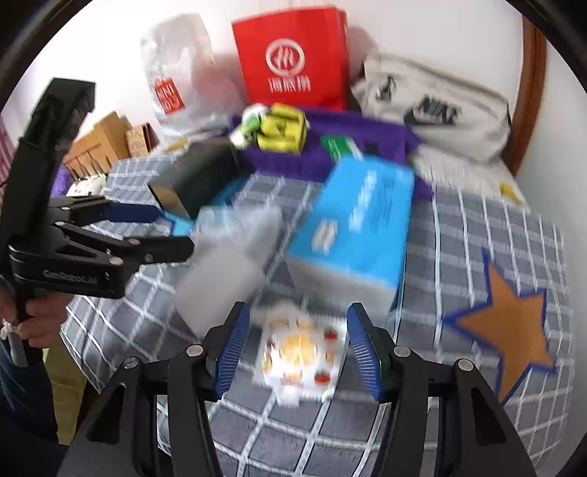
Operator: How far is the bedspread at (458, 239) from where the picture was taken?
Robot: About 22.2 cm
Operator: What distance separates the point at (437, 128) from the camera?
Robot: About 32.8 cm
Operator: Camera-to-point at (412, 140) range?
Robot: About 31.5 cm
